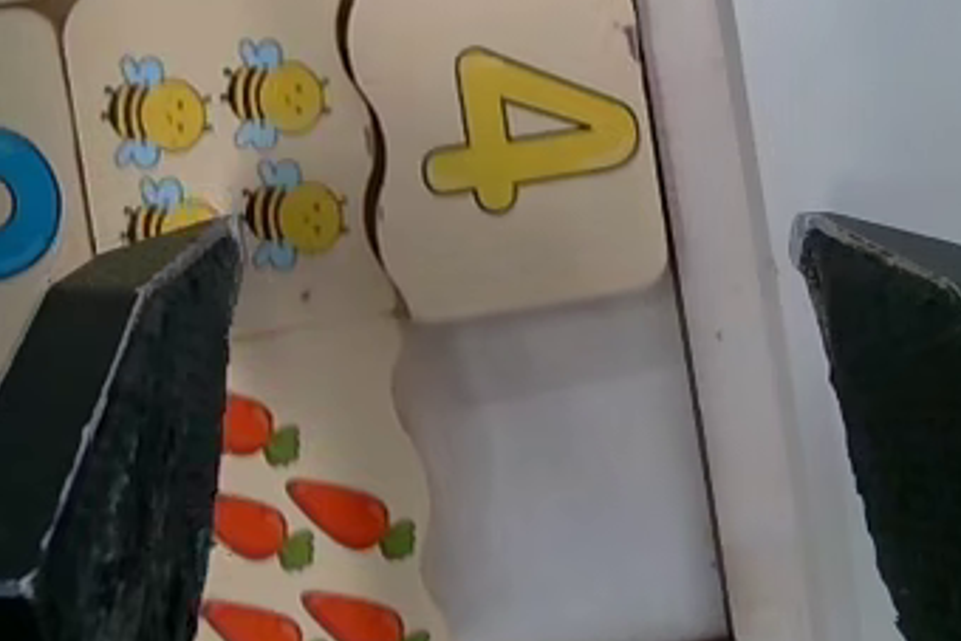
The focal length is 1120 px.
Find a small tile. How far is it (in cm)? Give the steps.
Location: (498, 66)
Endpoints: (386, 142), (646, 105)
Apparent size = sqrt((646 - 386)^2 + (142 - 105)^2) = 263 px
Actual size: about 2.6 cm
Depth = focal length * actual size / apparent size = 1120 * 2.6 / 263 = 11.1 cm
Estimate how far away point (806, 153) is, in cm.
11.4
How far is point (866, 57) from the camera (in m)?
0.114
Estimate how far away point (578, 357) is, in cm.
11.2
